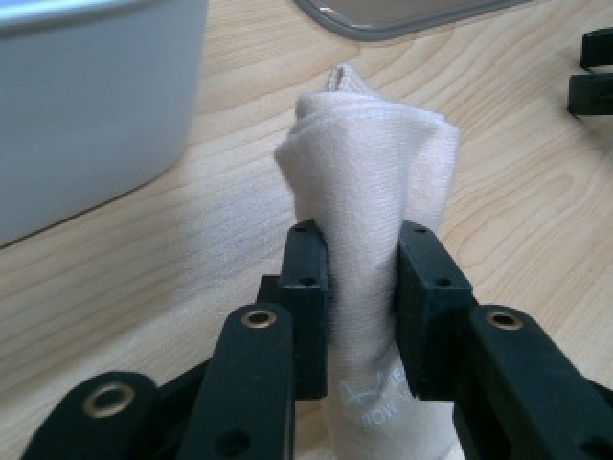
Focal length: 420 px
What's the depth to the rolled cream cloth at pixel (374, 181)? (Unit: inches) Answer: The depth is 3.5 in.
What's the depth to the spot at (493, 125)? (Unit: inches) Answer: The depth is 8.9 in.
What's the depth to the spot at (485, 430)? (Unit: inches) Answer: The depth is 2.6 in.
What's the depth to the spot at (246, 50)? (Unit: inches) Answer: The depth is 7.8 in.
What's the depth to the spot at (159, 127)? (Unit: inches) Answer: The depth is 4.9 in.
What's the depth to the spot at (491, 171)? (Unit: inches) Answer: The depth is 8.1 in.
